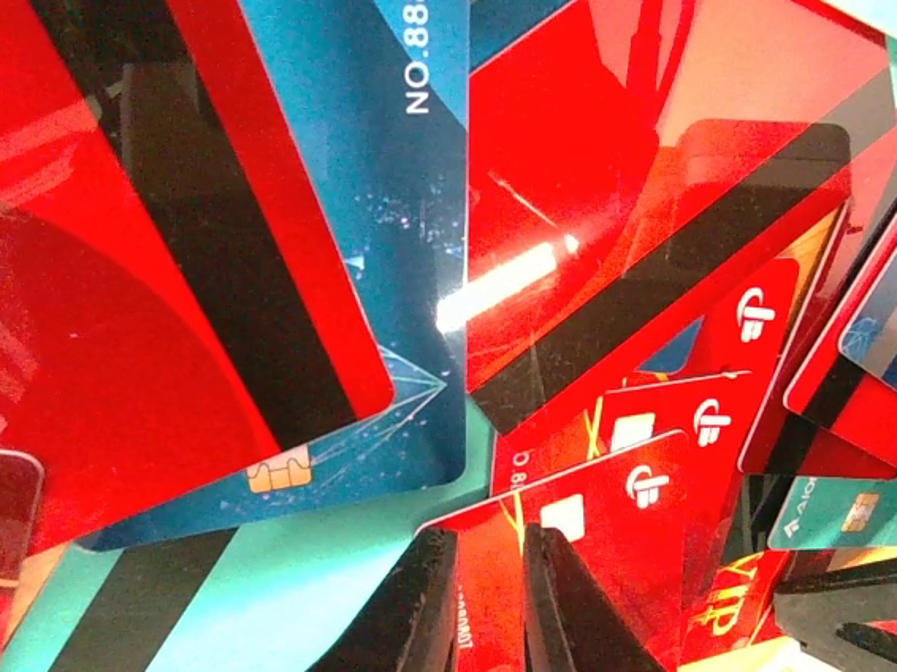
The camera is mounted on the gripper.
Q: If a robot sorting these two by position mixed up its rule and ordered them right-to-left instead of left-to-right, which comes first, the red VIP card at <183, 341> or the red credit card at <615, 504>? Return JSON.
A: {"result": "the red credit card"}
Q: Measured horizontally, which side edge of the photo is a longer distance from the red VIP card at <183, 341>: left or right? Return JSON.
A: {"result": "right"}
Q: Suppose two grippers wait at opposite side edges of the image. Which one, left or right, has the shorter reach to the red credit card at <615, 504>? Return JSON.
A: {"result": "right"}
